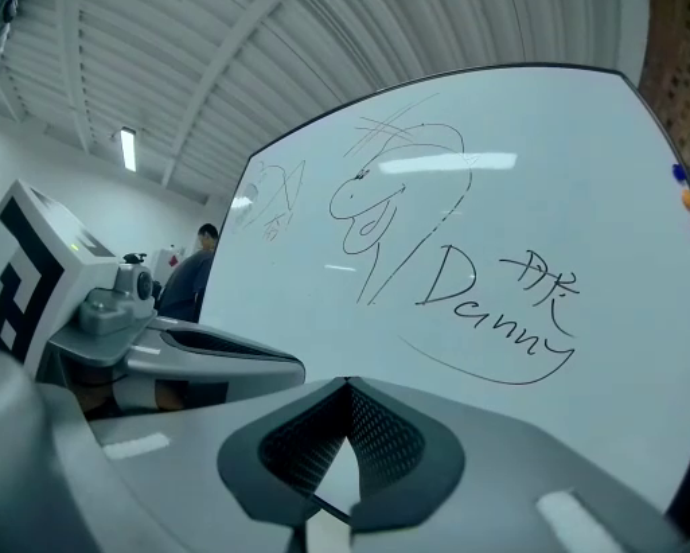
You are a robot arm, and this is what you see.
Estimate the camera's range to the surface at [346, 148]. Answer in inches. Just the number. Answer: 16.2
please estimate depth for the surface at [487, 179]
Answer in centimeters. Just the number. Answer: 23.4
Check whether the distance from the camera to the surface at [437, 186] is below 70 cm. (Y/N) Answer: Y
